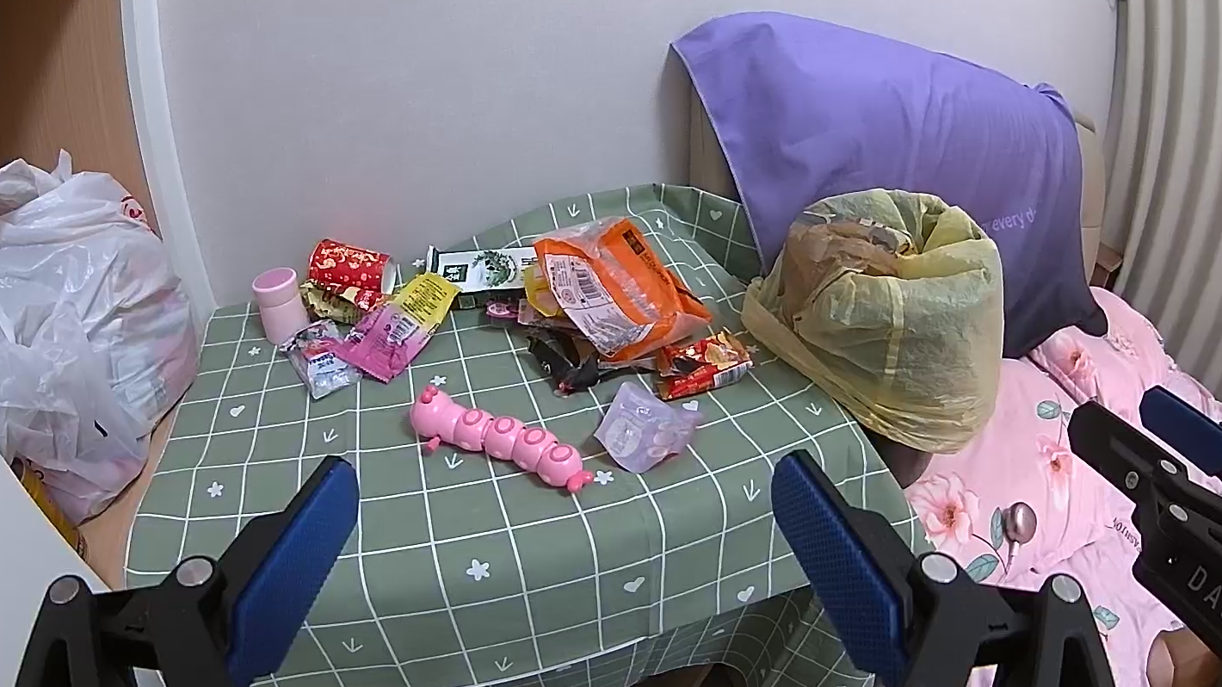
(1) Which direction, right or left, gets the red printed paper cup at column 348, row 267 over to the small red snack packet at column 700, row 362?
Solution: Right
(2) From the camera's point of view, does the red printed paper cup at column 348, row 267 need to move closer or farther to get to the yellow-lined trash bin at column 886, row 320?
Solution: Closer
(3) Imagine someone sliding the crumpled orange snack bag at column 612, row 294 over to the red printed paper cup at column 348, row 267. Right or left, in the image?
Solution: Left
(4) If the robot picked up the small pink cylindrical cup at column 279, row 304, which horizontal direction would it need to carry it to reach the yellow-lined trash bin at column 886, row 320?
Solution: Right
